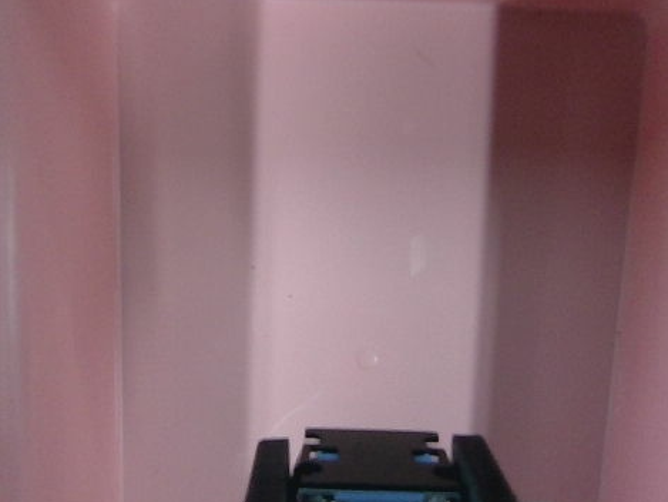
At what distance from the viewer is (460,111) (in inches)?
10.56

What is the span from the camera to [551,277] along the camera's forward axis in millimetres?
279

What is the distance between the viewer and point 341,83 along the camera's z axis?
0.267 metres

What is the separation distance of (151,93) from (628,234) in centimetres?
20.4

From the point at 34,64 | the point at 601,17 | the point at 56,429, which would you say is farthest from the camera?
the point at 601,17

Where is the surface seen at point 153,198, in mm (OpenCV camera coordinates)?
(-75, -22, 272)

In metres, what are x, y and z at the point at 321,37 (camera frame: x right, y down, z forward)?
(-0.005, -0.085, 0.264)

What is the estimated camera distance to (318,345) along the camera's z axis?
0.283 m

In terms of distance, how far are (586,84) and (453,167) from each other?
6.2cm

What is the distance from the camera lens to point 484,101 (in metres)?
0.268

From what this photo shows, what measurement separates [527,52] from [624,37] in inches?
1.52

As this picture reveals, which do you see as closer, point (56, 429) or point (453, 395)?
point (56, 429)

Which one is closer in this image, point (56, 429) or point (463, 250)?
point (56, 429)

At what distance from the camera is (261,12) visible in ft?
0.859

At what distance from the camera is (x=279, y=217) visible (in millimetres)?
274

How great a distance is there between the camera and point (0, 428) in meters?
0.198

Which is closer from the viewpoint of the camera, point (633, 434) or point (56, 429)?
point (56, 429)

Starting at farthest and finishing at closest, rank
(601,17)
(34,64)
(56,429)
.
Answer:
1. (601,17)
2. (56,429)
3. (34,64)

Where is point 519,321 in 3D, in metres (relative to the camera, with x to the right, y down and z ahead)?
(0.078, 0.030, 0.282)

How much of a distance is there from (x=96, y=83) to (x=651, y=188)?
0.731 feet

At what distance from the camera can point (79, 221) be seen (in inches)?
9.58

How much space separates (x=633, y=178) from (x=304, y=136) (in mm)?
136

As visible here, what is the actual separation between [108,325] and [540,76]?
0.204m
